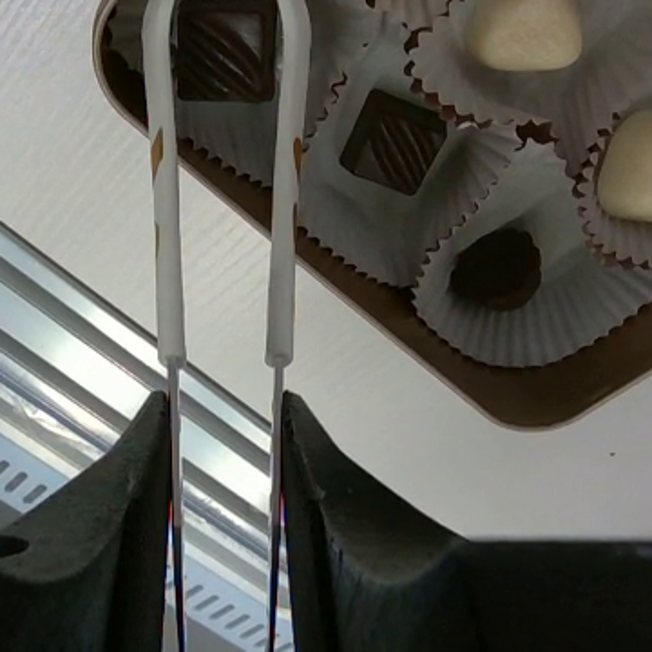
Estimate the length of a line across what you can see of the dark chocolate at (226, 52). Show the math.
Real span ~ 2.4 cm
Opposite edges: (226, 0), (226, 100)
Span in pixels = 100 - 0 = 100 px
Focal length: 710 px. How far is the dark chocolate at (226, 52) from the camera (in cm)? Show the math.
Distance from the camera = focal length * real span / span in pixels = 710 * 2.4 / 100 = 17.0 cm
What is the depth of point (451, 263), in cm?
23.9
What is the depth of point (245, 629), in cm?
39.0
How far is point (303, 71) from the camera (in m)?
0.17
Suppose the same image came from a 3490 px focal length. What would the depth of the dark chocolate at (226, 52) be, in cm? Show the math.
Distance from the camera = focal length * real span / span in pixels = 3490 * 2.4 / 100 = 83.8 cm
